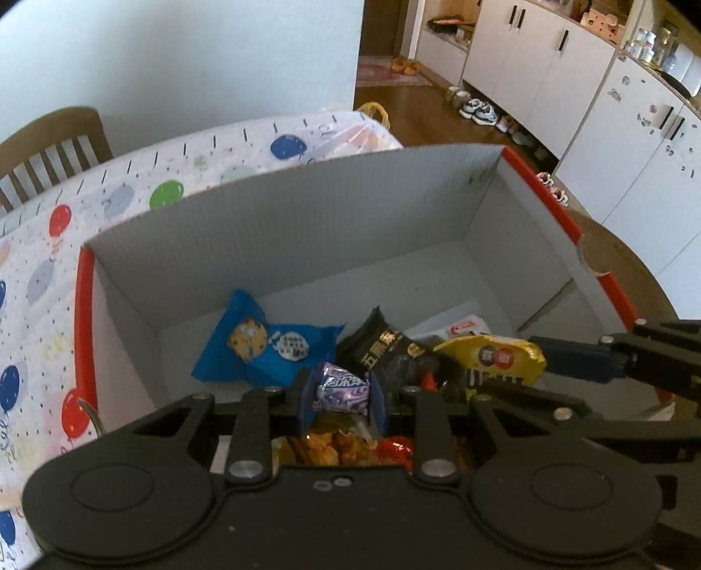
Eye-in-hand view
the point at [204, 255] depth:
18 centimetres
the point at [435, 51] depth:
188 centimetres
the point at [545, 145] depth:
142 centimetres
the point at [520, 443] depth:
6 centimetres
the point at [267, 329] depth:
18 centimetres
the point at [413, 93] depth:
193 centimetres
